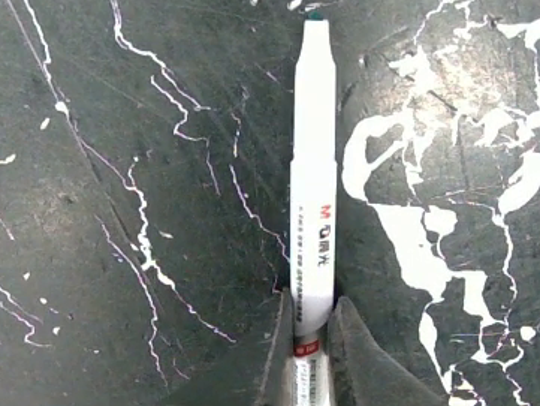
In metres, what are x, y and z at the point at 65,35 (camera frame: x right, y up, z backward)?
(-0.041, 0.034, -0.123)

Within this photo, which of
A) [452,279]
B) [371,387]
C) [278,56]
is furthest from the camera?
[452,279]

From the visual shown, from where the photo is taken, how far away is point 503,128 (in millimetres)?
128

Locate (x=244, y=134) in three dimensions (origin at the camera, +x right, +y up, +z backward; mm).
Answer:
(-5, 15, -130)

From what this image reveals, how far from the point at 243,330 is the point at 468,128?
0.075 metres

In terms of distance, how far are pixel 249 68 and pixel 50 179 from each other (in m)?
0.052

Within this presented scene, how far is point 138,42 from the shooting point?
0.404ft

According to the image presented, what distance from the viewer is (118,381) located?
0.160 meters

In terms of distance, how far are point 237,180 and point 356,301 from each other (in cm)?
4.4

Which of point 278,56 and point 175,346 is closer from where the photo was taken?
point 278,56

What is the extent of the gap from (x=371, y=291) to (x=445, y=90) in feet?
0.172

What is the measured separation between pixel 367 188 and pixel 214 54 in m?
0.045

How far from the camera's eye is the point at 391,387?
0.084 metres

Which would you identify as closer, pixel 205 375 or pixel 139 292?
pixel 205 375

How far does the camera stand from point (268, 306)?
0.133 meters

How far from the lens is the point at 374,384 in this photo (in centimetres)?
8.5

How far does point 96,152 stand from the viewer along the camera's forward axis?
133 mm

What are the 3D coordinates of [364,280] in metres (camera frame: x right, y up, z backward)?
(0.024, -0.019, -0.145)

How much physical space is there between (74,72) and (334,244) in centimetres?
6.7

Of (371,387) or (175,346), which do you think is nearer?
(371,387)

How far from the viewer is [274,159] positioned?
5.22 inches

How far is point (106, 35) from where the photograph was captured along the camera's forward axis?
12.3cm

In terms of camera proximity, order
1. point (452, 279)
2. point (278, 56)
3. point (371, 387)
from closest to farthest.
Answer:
point (371, 387)
point (278, 56)
point (452, 279)
